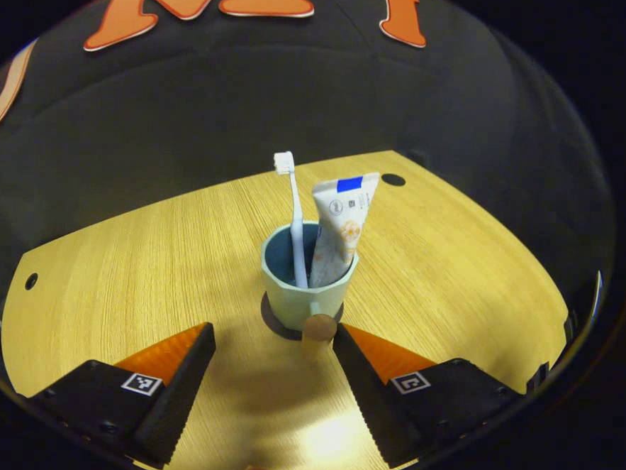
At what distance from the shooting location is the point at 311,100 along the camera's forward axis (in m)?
0.317

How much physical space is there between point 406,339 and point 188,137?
42.0cm

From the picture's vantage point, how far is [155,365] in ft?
0.245

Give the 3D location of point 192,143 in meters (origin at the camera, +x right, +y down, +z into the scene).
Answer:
(-0.182, -0.166, 0.290)

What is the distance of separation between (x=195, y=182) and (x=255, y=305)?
0.917 ft

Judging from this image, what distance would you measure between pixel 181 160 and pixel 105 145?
0.139 m

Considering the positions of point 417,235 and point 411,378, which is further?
point 417,235

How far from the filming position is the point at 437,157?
1.792 ft

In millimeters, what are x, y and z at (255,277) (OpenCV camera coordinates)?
(-66, 57, 254)

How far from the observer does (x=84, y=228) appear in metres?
0.288

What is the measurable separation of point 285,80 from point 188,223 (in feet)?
0.985

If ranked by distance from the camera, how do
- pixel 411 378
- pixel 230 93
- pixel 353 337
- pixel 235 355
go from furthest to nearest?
1. pixel 230 93
2. pixel 235 355
3. pixel 353 337
4. pixel 411 378

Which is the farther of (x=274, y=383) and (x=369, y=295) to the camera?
(x=369, y=295)

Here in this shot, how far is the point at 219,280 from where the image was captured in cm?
24.9

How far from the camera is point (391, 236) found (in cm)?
30.8

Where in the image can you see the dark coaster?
(272, 322)

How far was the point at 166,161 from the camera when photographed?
0.293 m

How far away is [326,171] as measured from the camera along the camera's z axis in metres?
0.423
